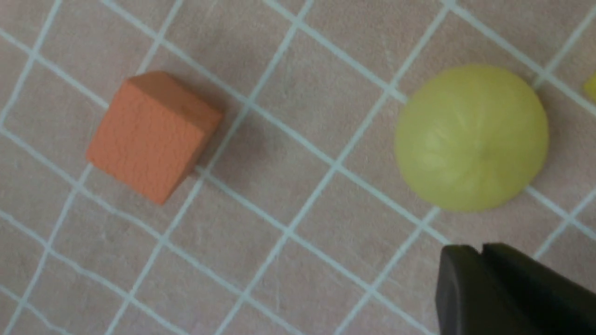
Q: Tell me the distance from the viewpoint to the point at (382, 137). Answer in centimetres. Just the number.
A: 19.3
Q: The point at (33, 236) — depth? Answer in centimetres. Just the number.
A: 23.0
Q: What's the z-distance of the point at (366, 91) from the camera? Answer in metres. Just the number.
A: 0.190
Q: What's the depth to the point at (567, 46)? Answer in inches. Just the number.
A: 6.9
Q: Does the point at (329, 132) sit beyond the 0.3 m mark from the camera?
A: Nope.
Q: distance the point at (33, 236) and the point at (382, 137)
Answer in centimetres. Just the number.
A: 19.3
